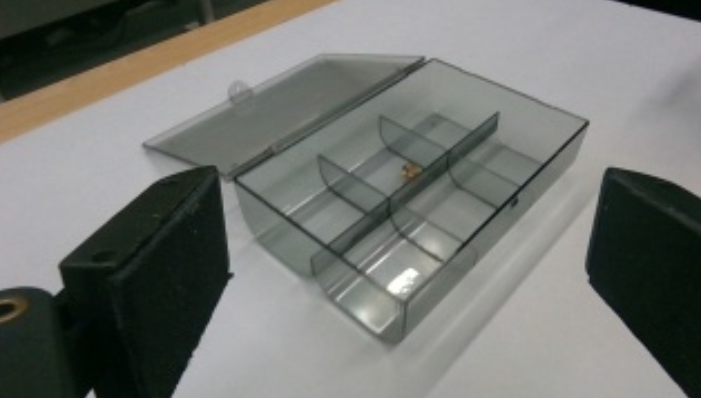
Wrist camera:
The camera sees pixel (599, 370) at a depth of 9 in.
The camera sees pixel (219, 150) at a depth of 14 in.
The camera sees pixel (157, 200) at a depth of 4 in.
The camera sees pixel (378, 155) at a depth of 14 in.
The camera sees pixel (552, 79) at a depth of 17 in.
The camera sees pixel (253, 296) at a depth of 11 in.
